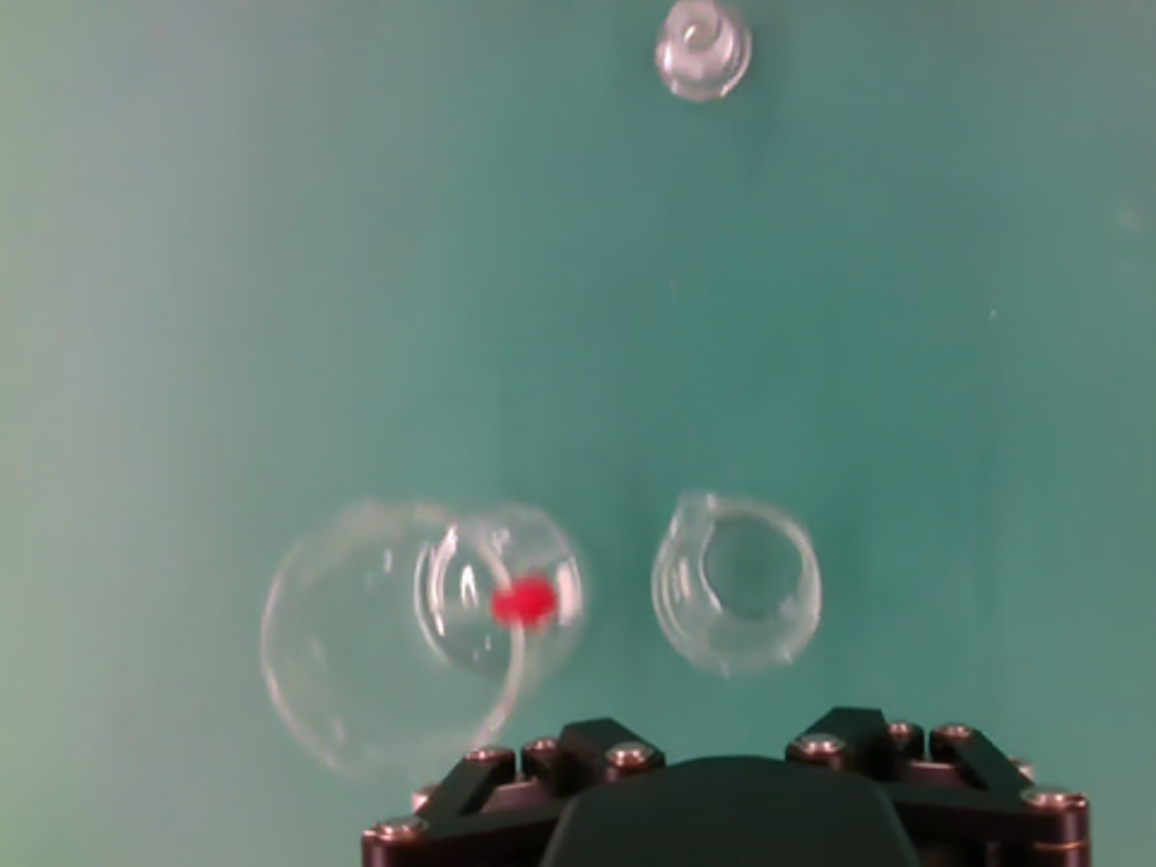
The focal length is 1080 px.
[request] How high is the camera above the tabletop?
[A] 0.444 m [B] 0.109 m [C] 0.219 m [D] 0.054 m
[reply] [A] 0.444 m
